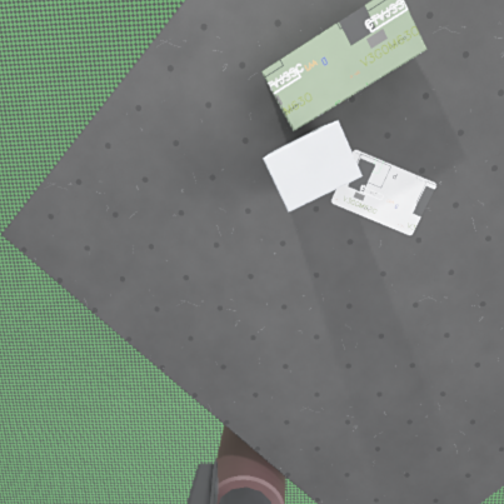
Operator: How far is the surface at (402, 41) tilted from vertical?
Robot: 90 deg
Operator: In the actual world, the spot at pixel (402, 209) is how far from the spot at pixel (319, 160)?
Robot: 20.3 centimeters
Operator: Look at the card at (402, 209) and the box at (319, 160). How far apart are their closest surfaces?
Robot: 0.9 centimeters
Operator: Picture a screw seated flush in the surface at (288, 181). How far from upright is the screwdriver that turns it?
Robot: 0 deg
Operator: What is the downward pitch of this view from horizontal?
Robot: 78 deg
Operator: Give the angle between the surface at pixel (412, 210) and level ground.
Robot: 0 deg
